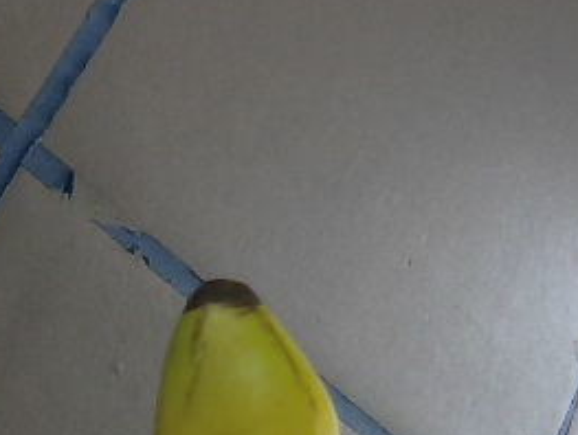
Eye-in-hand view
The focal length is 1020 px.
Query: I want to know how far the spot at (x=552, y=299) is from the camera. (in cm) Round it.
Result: About 58 centimeters
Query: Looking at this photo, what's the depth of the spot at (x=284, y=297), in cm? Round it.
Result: About 42 centimeters
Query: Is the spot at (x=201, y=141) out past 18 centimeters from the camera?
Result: Yes
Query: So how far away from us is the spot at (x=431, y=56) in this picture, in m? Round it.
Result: About 0.47 meters
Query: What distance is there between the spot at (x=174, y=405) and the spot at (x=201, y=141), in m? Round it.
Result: About 0.25 meters
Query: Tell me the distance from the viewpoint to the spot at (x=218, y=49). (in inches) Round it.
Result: About 15 inches
